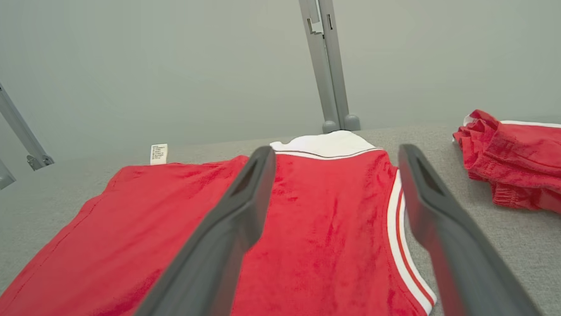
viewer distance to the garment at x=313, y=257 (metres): 0.272
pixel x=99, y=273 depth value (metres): 0.337
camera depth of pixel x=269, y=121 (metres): 0.846
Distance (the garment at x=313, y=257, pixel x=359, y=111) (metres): 0.575
